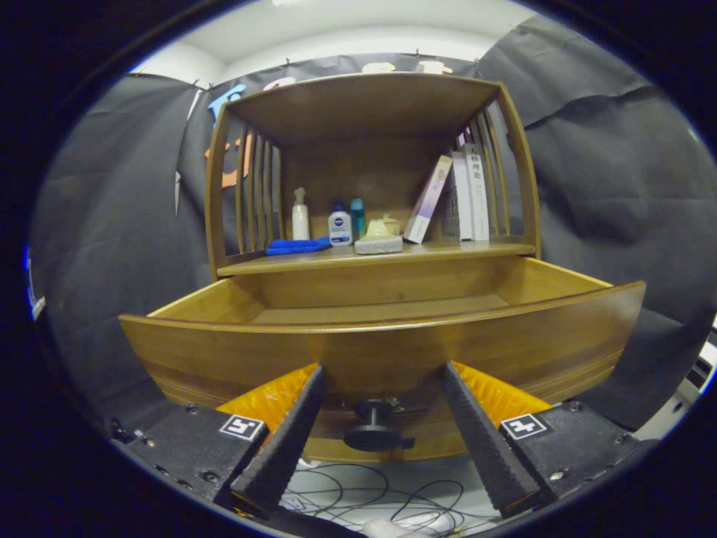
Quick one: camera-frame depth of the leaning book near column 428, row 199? ~48.4 cm
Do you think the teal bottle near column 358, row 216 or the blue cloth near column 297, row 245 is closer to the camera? the blue cloth
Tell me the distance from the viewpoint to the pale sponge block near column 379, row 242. ~35.4 cm
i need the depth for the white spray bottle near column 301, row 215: ~63.1 cm
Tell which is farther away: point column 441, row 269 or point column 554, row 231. point column 554, row 231
